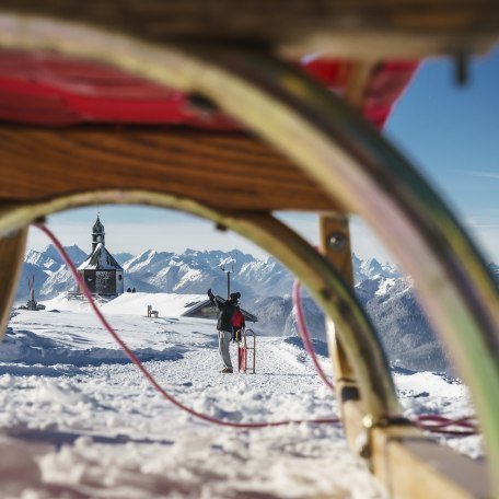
<question>Estimate the distance from the camera to the vertical wooden support at (x=337, y=354). No need to be exact.</question>
<answer>1.17 m</answer>
<question>What distance separates the red rope at (x=146, y=371) from the camera? No need to be exact.</question>
<answer>1.19 m</answer>
